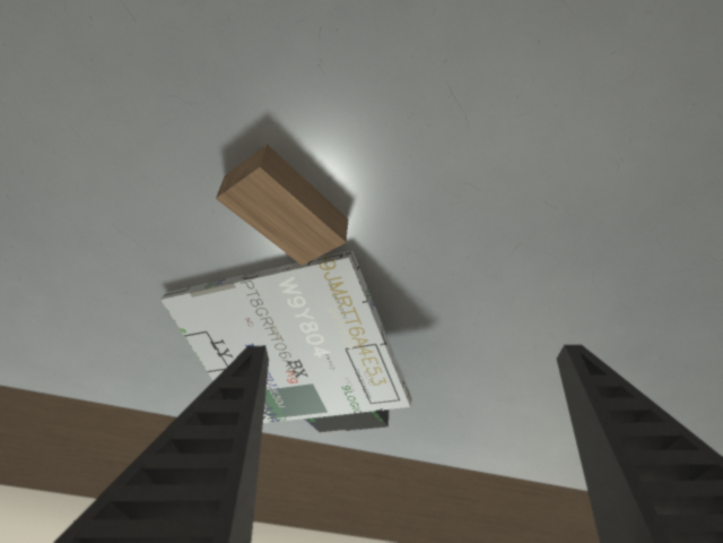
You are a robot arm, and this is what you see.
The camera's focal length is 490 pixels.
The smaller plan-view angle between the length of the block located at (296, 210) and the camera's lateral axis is 51 deg.
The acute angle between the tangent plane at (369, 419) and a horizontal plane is 0 deg.
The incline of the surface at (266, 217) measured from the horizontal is 0 deg.
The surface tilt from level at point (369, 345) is 19 deg.
